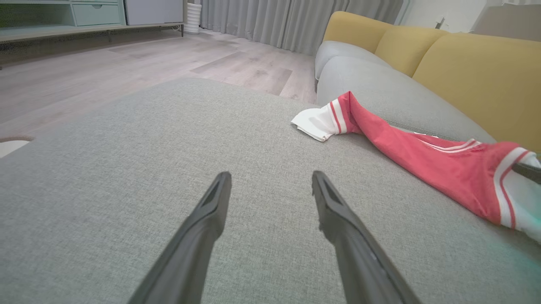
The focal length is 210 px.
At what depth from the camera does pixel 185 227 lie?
72 mm

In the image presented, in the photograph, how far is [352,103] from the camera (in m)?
0.301

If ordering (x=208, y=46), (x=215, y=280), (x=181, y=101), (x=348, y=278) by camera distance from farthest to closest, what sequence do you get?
(x=208, y=46), (x=181, y=101), (x=215, y=280), (x=348, y=278)

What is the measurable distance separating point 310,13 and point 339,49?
6.011 feet

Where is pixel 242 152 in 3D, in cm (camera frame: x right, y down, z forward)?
(-3.3, -1.1, 24.8)

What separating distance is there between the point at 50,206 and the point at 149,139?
4.31 inches

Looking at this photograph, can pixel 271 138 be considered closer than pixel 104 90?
Yes

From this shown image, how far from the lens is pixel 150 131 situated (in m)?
0.254

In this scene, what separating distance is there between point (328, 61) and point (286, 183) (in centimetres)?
150.3

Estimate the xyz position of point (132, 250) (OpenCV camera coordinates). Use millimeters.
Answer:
(-103, 67, 150)

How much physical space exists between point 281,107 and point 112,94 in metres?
1.111

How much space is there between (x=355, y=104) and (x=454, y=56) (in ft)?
4.012

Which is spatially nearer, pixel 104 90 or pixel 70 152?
pixel 70 152

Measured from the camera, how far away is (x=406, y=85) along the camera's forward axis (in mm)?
907

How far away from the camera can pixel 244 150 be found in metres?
0.250

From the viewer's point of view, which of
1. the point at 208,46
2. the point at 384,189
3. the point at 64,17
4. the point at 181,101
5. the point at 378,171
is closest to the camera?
the point at 384,189

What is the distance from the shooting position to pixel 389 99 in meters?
0.670

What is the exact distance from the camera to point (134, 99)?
0.328m

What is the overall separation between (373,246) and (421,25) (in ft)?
9.577

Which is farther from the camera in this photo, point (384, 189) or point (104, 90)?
point (104, 90)

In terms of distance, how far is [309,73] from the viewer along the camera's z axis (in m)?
2.294

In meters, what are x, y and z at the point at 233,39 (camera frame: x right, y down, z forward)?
(-0.559, -1.870, 3.134)

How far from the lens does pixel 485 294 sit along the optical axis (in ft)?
0.539
